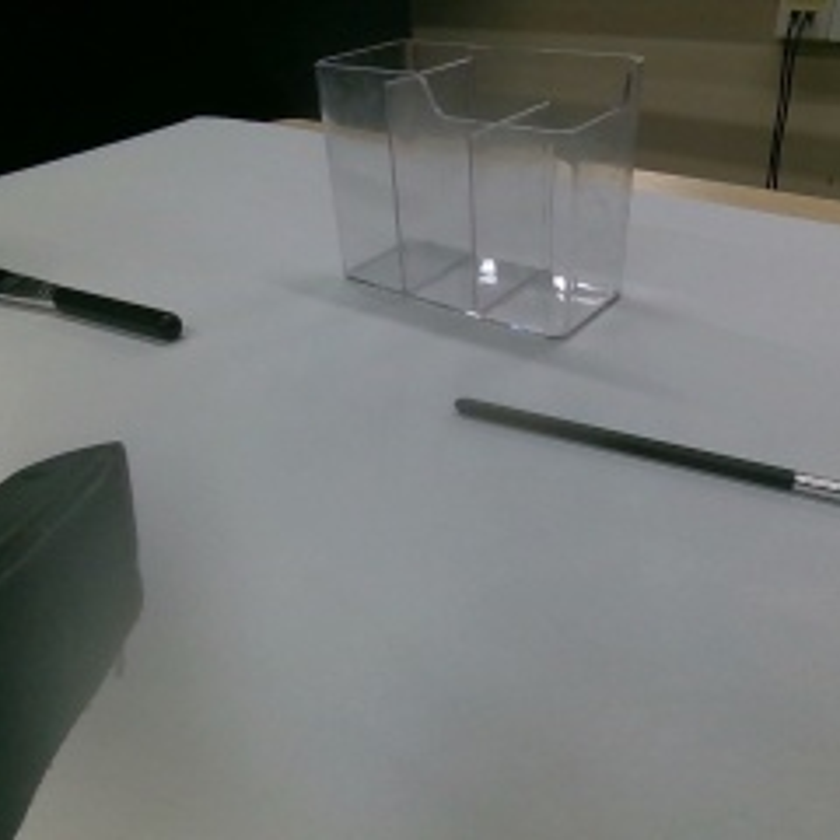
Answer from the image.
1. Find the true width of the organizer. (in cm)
13.3
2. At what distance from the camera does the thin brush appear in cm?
24.4
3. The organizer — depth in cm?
29.6
